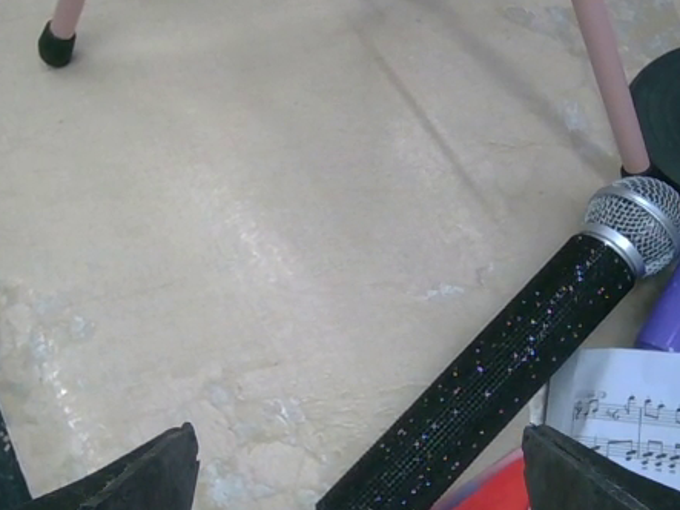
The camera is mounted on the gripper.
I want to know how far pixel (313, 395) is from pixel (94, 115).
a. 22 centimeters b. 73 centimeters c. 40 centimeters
a
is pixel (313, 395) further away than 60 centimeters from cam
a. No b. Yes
a
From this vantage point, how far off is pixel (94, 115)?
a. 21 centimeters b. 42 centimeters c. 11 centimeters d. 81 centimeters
b
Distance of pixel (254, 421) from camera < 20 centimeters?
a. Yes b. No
b
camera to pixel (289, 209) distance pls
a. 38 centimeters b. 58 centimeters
a
